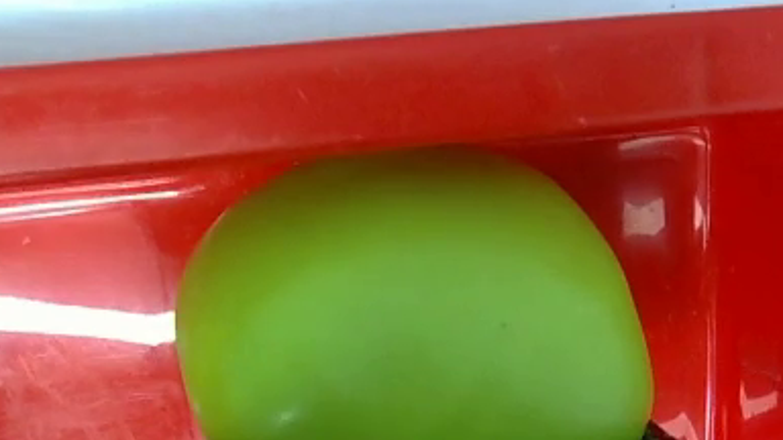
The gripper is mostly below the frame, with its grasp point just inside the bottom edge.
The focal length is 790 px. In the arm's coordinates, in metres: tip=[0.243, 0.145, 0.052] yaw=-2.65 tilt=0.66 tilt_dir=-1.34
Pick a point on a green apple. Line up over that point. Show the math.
Green apple: pixel (416, 367)
Spot straight below the gripper: (440, 427)
Error right in the image ~ -0.008 m
Error up in the image ~ 0.023 m
Image right, in the arm's axes = (cos(yaw), sin(yaw)) = (cos(-2.65), sin(-2.65)) = (-0.882, -0.472)
Image up, in the arm's axes = (-sin(yaw), cos(yaw)) = (0.472, -0.882)
Move = error right * image right + error up * image up = -0.008 * (-0.882, -0.472) + 0.023 * (0.472, -0.882) = (0.018, -0.017) m
Goal = tip + move = (0.243, 0.145) + (0.018, -0.017) = (0.261, 0.128) m
Length of the move = sqrt(0.018**2 + (-0.017)**2) = 0.025 m
Lined up before moving (within 0.02 m)? 0.025 >= 0.02, so no
